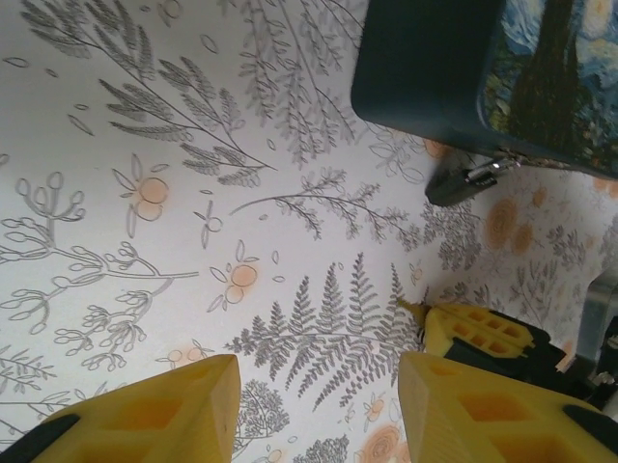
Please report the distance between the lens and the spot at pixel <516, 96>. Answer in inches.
The spot at pixel <516, 96> sits about 5.4 in away.
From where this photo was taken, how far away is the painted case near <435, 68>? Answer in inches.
Estimated at 5.6 in.
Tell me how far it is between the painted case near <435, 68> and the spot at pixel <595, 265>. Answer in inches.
Straight line: 15.9 in.
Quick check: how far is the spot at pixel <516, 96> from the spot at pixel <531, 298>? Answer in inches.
approx 11.0 in
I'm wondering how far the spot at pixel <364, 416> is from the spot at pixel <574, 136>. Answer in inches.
My estimate is 8.3 in.
